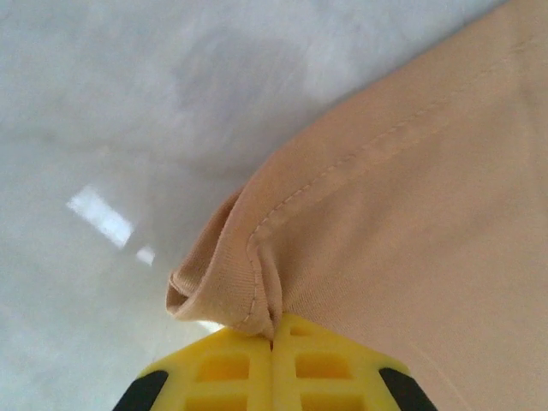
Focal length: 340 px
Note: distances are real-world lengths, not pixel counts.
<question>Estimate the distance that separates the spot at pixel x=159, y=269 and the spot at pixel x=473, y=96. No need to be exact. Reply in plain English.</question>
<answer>The actual distance between the spot at pixel x=159, y=269 and the spot at pixel x=473, y=96 is close to 97 millimetres.</answer>
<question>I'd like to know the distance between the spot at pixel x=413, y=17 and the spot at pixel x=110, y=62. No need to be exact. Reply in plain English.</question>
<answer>The spot at pixel x=413, y=17 and the spot at pixel x=110, y=62 are 72 millimetres apart.</answer>
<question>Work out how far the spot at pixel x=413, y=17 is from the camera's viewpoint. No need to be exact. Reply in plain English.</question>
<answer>The range from the camera to the spot at pixel x=413, y=17 is 79 millimetres.</answer>
